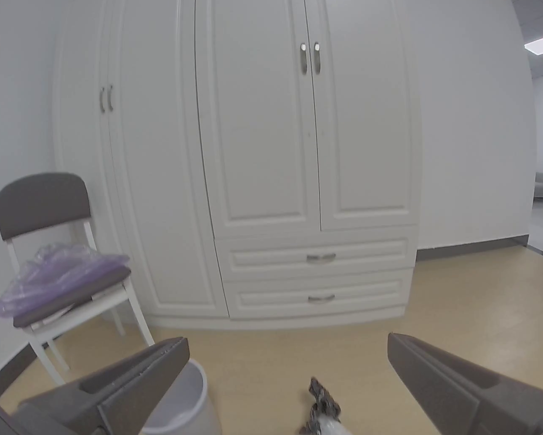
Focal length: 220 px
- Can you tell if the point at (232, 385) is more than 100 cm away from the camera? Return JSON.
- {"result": false}
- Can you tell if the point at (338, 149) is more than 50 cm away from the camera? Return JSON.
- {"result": true}
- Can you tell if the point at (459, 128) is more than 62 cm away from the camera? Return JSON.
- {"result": true}
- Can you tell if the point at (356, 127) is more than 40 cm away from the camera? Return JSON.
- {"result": true}
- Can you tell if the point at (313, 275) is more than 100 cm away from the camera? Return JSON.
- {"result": false}
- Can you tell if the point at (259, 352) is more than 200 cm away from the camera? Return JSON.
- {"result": false}
